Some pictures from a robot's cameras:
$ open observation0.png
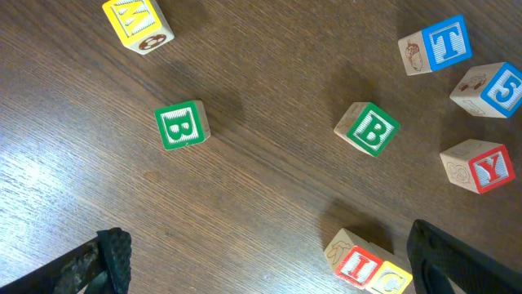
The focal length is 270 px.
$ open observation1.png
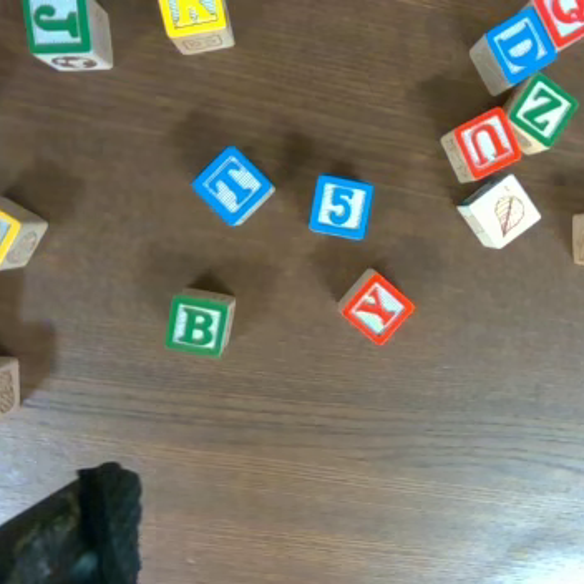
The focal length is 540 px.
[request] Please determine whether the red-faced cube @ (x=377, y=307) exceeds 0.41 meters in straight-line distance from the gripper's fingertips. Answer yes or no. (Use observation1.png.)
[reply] No
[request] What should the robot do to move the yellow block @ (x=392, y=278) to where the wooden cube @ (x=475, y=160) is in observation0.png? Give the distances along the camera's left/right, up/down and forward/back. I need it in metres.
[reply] Right by 0.057 meters / up by 0.096 meters / back by 0.014 meters
